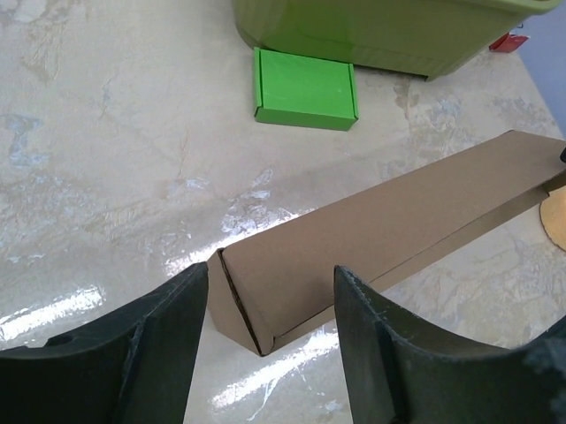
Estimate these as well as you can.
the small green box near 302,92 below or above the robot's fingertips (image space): Above.
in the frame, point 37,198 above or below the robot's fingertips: Above.
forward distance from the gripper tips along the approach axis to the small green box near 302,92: 30 cm.
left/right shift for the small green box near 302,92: 3 cm to the right.
